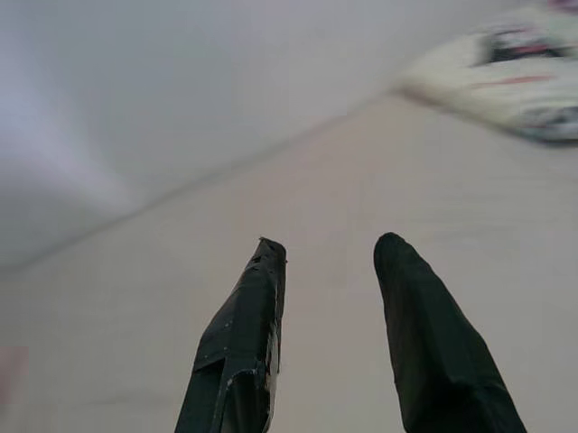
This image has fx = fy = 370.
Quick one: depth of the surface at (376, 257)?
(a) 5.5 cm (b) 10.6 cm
b
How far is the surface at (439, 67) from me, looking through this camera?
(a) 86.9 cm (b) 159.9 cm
a
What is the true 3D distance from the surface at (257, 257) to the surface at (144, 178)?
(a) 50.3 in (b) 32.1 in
b
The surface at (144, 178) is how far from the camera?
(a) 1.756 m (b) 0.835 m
b
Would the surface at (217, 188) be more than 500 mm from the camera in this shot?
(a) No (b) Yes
b
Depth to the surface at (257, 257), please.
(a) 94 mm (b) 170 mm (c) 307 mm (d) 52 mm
a
